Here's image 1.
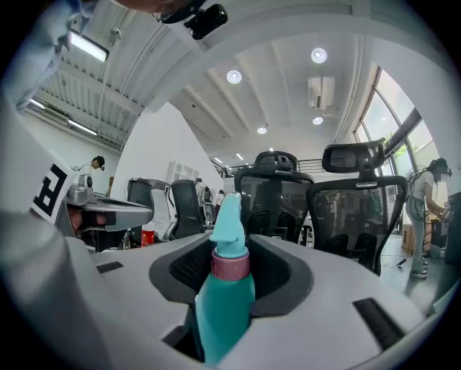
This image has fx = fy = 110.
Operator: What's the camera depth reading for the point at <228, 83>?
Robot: Looks like 12.4 ft.
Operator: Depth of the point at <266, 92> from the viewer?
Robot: It's 12.1 ft away.
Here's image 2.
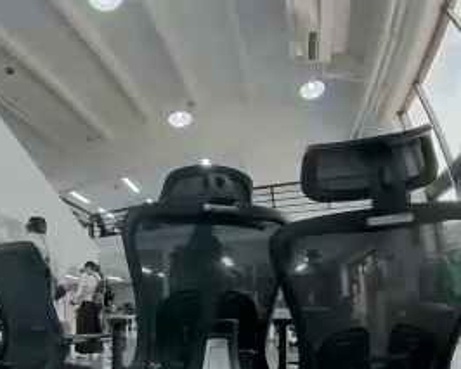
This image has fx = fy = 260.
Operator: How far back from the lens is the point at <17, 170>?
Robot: Estimated at 10.2 ft.
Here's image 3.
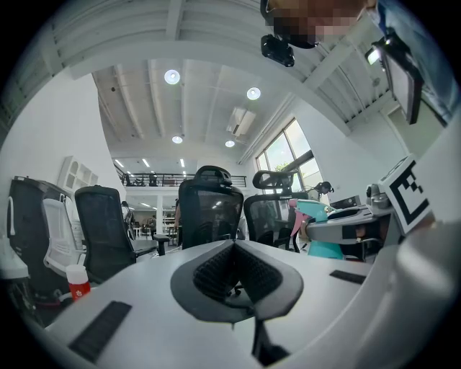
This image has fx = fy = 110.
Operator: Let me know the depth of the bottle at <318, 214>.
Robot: That's 0.5 ft.
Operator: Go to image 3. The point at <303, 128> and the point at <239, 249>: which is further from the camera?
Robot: That would be the point at <303, 128>.
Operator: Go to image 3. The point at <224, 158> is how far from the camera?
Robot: I'd estimate 20.3 ft.
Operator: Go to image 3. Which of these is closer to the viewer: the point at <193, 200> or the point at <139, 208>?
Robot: Closer: the point at <193, 200>
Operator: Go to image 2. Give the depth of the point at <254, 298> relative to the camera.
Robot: The depth is 2.5 ft.
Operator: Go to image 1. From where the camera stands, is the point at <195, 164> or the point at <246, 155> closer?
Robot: The point at <195, 164>, I think.
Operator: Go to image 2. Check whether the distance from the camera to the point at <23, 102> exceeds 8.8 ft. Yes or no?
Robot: yes
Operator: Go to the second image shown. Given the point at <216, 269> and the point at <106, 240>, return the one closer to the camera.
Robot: Going with the point at <216, 269>.
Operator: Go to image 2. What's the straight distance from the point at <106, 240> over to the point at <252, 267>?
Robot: Estimated: 21.3 ft.
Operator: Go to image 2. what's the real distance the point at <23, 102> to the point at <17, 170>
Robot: Around 9.6 ft, point to point.
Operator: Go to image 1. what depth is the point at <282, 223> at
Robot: About 2.0 ft from the camera.
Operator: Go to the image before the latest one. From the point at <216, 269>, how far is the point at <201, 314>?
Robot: 0.4 ft
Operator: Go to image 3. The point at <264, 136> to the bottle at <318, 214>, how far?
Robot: Around 17.2 ft, point to point.
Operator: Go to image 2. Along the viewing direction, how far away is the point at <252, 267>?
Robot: Looks like 2.5 ft.
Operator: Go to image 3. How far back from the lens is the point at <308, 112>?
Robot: Close to 8.9 ft.
